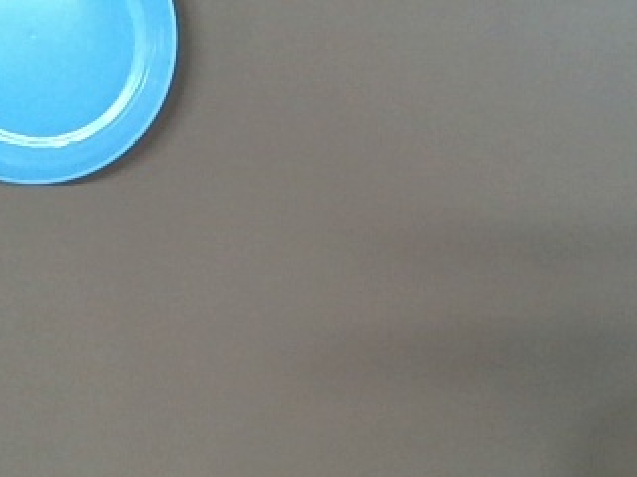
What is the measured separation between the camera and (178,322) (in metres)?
0.580

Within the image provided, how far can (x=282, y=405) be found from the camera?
0.604 meters

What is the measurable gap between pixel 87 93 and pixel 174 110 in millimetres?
61

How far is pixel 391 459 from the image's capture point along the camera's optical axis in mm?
625

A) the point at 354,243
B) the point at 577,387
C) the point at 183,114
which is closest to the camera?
the point at 183,114

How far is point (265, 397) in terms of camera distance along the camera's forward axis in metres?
0.601

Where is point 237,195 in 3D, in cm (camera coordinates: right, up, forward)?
(-5.9, 3.1, 56.3)

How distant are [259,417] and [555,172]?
0.287 m

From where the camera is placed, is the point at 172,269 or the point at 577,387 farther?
the point at 577,387

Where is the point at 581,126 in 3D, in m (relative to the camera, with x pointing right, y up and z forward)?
(0.188, 0.081, 0.580)

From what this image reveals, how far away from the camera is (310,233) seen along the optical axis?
0.575 meters

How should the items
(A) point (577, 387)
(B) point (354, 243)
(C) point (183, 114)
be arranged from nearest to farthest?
1. (C) point (183, 114)
2. (B) point (354, 243)
3. (A) point (577, 387)

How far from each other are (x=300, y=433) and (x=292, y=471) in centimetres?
3.4

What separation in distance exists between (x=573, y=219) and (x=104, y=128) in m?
0.347

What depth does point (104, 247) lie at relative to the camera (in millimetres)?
561

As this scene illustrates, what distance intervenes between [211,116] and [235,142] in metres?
0.025

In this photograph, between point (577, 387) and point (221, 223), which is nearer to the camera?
point (221, 223)

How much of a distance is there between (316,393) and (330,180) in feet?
0.542

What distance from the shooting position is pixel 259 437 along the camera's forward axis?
0.608 meters

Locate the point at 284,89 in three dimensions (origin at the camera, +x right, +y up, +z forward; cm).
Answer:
(-2.5, 10.4, 55.0)

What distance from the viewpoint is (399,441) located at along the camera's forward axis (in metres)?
0.622

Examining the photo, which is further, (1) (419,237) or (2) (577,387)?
(2) (577,387)

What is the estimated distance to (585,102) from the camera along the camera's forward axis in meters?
0.576
